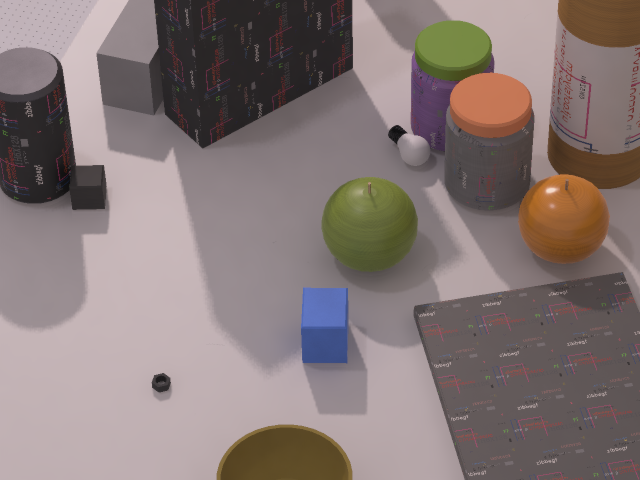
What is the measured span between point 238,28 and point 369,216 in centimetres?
21.1

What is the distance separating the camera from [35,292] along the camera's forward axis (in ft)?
5.744

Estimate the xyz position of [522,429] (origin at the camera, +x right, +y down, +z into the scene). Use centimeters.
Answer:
(15.1, 14.1, 162.5)

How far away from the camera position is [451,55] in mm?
1796

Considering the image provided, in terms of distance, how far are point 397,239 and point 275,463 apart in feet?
0.719

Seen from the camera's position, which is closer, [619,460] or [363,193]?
[619,460]

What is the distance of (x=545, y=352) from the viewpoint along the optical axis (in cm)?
167.8

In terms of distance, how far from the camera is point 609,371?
5.458ft

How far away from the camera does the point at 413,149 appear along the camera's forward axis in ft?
5.992

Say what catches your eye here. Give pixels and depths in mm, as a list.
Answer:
- bulb (410, 146): 1827 mm
- block (324, 325): 1662 mm

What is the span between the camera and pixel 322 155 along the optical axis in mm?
1856

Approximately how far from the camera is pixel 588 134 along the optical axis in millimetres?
1780

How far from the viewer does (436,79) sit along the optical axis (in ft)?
5.904

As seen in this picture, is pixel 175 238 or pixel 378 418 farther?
pixel 175 238

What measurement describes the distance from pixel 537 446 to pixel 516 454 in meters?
0.018

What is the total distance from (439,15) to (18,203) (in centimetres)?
43.1

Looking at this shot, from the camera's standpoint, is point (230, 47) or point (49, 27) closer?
point (230, 47)

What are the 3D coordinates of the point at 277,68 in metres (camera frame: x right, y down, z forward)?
(-0.036, -0.147, 1.866)
